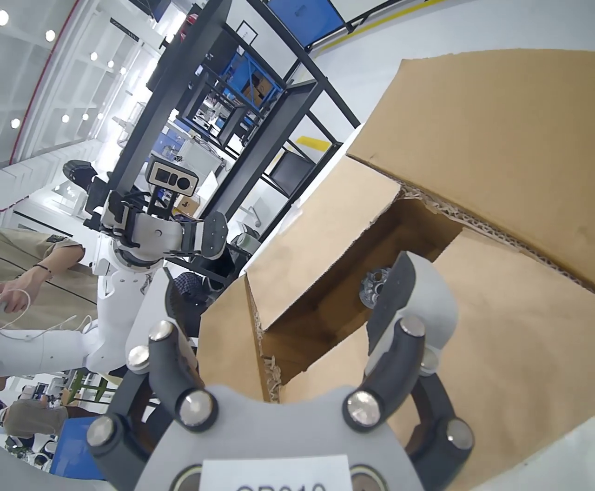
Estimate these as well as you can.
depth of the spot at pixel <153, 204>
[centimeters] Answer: It's roughly 30 cm from the lens.
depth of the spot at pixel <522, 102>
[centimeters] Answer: It's roughly 14 cm from the lens.
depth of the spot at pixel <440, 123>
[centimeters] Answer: It's roughly 19 cm from the lens.
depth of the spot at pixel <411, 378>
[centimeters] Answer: It's roughly 6 cm from the lens.
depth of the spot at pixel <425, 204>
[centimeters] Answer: It's roughly 20 cm from the lens.
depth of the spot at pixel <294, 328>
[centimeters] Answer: It's roughly 32 cm from the lens.
